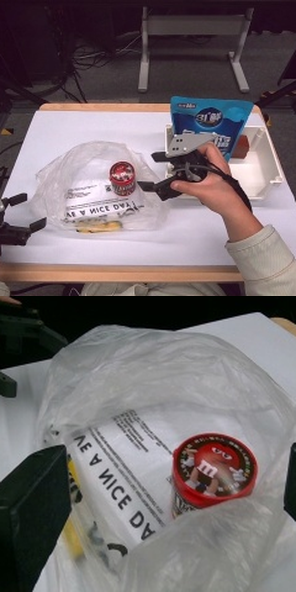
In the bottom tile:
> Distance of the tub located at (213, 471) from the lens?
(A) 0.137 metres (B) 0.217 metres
B
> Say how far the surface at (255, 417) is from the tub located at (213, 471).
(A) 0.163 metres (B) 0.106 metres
A
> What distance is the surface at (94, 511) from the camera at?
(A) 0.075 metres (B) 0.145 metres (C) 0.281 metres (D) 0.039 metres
C
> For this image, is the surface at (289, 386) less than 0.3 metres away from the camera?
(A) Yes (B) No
B
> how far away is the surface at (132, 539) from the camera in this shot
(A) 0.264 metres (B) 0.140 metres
A
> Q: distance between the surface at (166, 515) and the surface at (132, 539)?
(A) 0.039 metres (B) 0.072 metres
A
